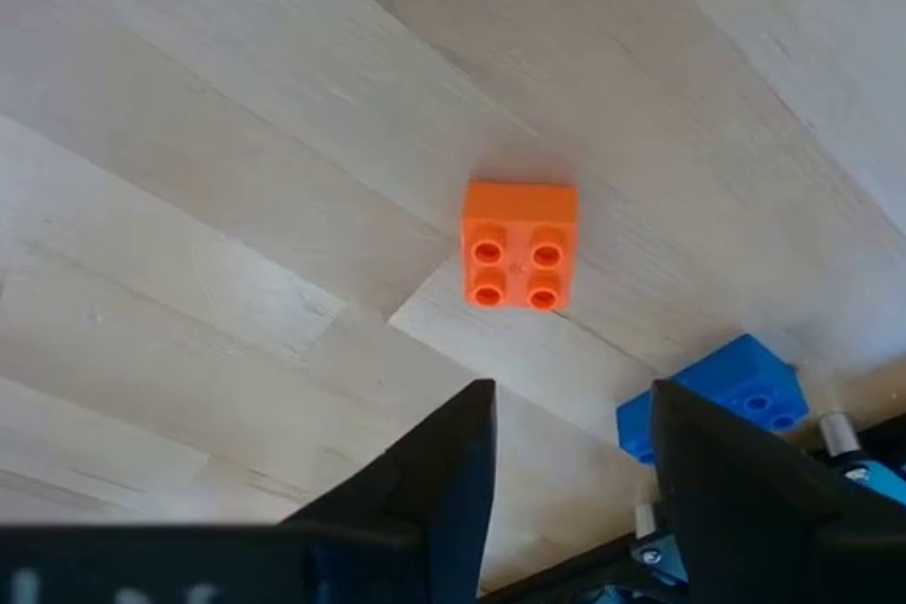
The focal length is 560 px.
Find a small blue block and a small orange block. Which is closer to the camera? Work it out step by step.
Small blue block: at (739, 376), depth ≈ 20.1 cm
Small orange block: at (519, 216), depth ≈ 15.6 cm
Depths: 15.6 < 20.1
Closer to the camera: small orange block
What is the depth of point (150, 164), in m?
0.17
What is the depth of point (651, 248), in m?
0.18
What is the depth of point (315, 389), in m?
0.24
